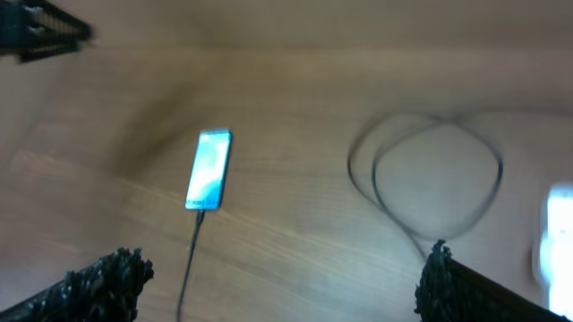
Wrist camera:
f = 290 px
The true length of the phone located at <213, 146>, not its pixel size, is 16.5 cm.
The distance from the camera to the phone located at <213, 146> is 58.1 cm.
